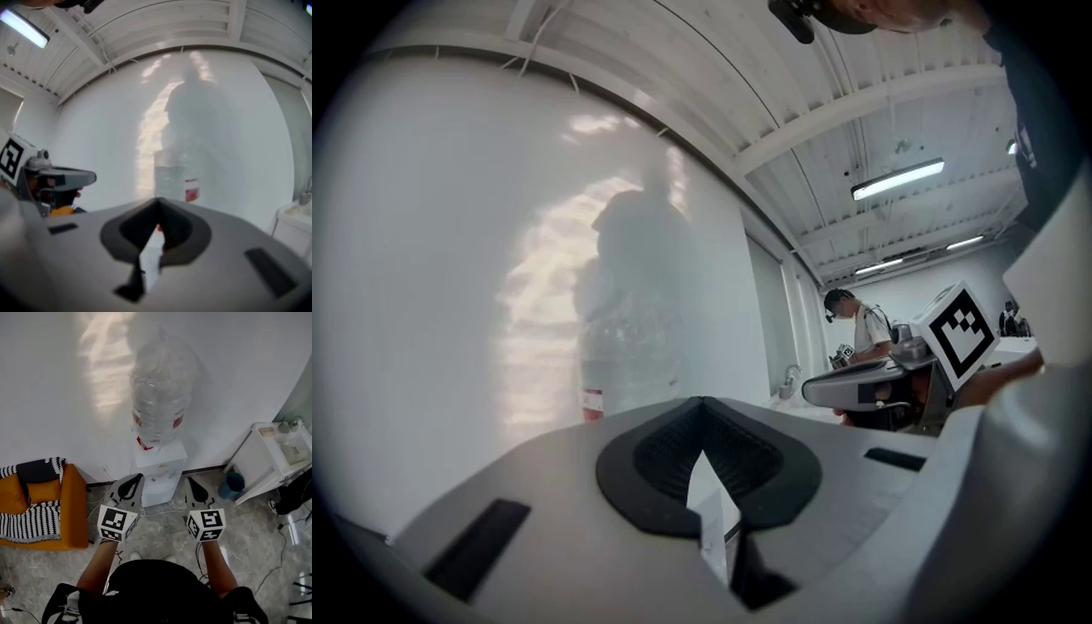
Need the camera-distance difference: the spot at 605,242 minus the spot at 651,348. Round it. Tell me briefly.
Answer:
9 inches more distance.
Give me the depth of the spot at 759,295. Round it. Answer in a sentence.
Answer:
It's about 77 inches away.
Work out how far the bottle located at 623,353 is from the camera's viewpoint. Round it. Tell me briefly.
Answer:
Roughly 14 inches.
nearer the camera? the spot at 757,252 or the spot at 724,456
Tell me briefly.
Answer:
Going with the spot at 724,456.
